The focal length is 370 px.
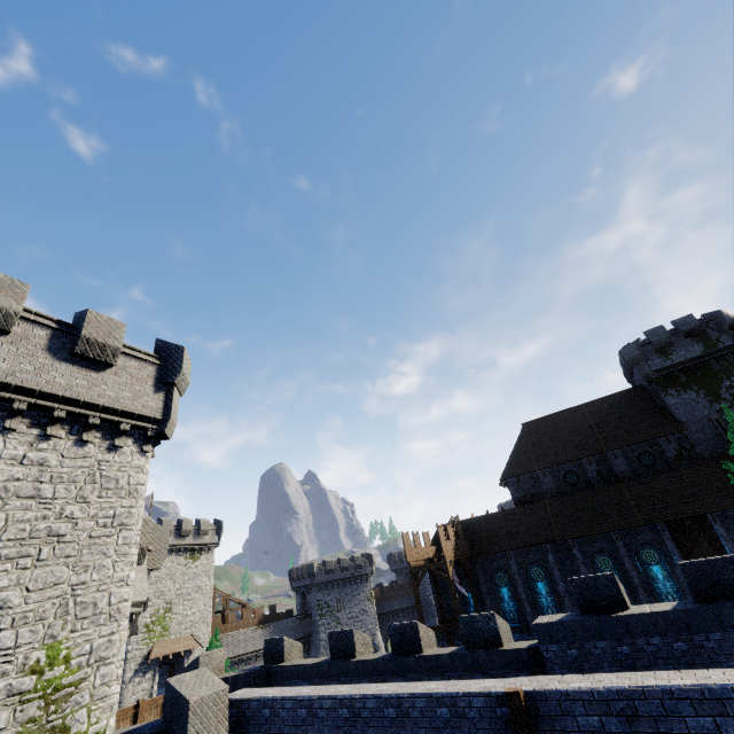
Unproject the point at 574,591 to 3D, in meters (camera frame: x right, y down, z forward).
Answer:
(6.54, 7.08, 11.59)

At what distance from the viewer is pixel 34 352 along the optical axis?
38.9ft

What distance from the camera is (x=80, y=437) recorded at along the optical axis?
486 inches

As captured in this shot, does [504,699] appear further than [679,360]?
No

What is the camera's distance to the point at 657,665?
9.65 metres

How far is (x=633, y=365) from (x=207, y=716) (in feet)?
125

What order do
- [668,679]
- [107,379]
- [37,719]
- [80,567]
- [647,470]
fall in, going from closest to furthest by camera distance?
[668,679] < [37,719] < [80,567] < [107,379] < [647,470]

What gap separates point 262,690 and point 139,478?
8378 mm

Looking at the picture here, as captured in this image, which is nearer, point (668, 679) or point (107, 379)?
point (668, 679)

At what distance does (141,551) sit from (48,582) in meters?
5.86

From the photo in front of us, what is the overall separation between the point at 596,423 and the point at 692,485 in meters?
8.72

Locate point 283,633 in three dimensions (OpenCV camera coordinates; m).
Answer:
(-11.63, 37.30, 51.34)

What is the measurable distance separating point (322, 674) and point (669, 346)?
3582 centimetres

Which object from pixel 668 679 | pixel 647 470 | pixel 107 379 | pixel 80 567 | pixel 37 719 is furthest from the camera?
pixel 647 470

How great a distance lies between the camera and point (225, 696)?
1120 cm

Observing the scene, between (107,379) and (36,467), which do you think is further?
(107,379)

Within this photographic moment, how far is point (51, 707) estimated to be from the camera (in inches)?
370

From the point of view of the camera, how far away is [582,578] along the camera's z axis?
1159 centimetres

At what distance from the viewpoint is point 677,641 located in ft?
31.5

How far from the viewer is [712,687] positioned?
22.0 feet

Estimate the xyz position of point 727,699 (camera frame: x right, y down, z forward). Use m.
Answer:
(6.47, 5.95, 6.58)

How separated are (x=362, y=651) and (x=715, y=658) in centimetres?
1147

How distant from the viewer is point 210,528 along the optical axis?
48625mm
